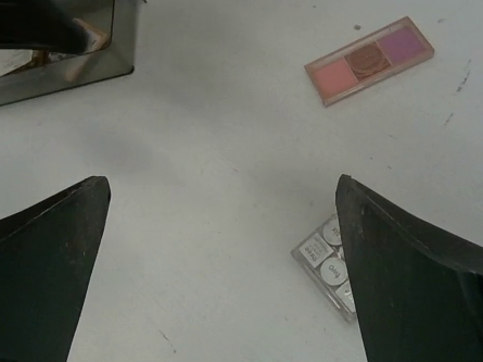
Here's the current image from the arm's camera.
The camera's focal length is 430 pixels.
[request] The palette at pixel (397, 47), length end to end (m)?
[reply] About 0.103 m
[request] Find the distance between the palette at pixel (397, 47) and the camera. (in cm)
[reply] About 37.8 cm
